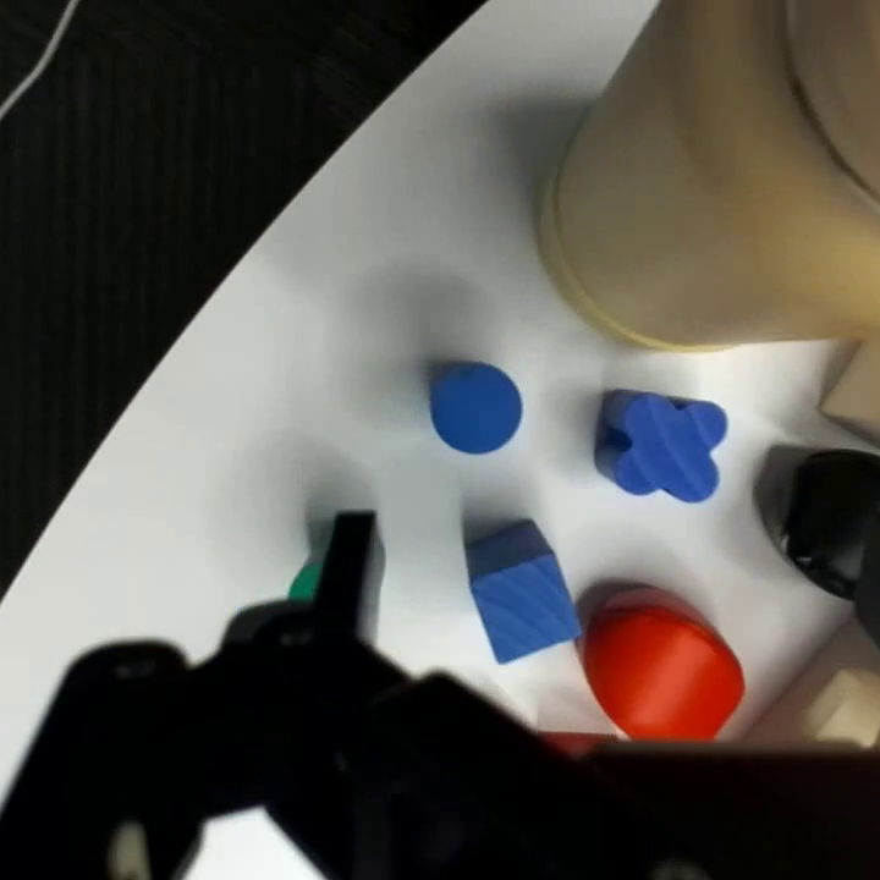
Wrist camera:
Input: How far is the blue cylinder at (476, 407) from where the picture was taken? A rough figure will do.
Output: Approx. 0.28 m
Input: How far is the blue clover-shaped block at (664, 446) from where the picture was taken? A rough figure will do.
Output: Approx. 0.31 m
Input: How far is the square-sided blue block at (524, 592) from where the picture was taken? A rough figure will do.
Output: Approx. 0.29 m
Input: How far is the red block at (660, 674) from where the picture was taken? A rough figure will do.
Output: Approx. 0.31 m
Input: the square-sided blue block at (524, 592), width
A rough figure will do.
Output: Approx. 0.03 m
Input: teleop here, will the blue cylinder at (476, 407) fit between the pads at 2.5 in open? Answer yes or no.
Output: Yes
